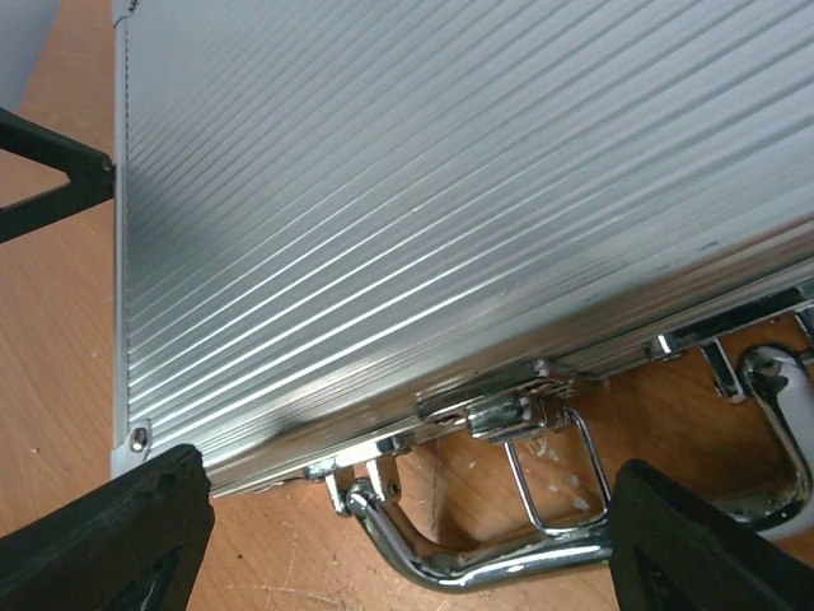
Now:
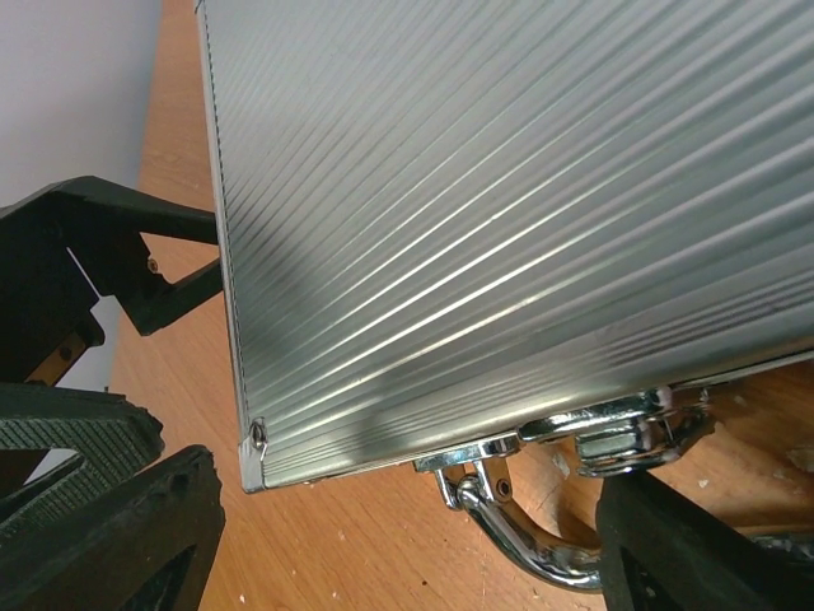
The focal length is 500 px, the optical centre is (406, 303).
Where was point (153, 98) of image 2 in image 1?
[47, 51]
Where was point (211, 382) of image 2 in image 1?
[54, 355]
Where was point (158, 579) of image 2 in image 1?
on the gripper
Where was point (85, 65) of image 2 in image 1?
out of view
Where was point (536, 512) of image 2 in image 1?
hidden
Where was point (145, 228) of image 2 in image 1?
moved
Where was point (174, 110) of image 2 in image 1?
[71, 70]
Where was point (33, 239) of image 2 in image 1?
out of view
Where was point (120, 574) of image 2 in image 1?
on the gripper
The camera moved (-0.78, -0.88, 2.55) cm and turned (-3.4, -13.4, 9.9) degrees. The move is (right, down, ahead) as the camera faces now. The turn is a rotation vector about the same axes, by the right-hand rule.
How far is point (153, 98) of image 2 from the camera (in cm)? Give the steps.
In image 1: (47, 51)
Lens distortion: small
Corrected for the turn = (47, 51) rotated by (3.4, 13.4, -9.9) degrees = (160, 99)
Disparity in x = 160 - 153 = 7 px, too small to triangulate
Depth ≈ 50.7 cm
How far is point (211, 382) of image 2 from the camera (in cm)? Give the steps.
In image 1: (54, 355)
Lens distortion: small
Corrected for the turn = (54, 355) rotated by (3.4, 13.4, -9.9) degrees = (217, 364)
Disparity in y = 364 - 382 = -18 px
Pixels from centre = 364 - 303 = 61 px
Depth = (focal length * move down - pixels from centre * move ahead) / disparity = (500 * (-0.88) - 61 * 2.55) / (-18) = (-440 - 155.55) / (-18) = -595.55 / (-18) = 33.1 cm
